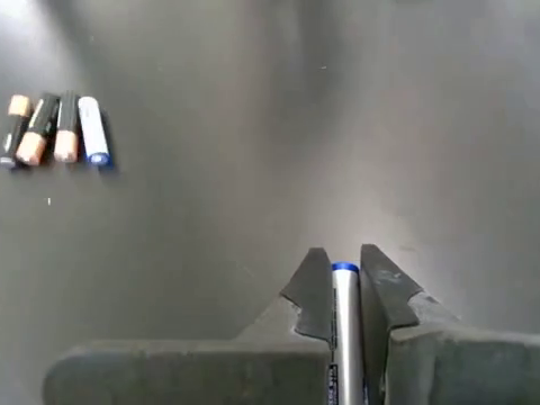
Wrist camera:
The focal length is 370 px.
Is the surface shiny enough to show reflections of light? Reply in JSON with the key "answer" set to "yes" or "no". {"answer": "yes"}
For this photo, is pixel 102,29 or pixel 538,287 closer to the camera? Pixel 538,287 is closest.
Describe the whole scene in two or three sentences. A dark gripper at the bottom of the view has a silver cylinder with a blue end between its jaws. To the upper left, four batteries lie side by side on a smooth, dark grey surface. The rest of the surface is mostly bare, with soft reflections and a few tiny specks.
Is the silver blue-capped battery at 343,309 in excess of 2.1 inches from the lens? yep
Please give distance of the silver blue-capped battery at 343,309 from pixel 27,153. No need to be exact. approx 7 inches
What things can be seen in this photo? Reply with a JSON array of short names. ["batteries", "gripper jaws", "dark grey surface"]
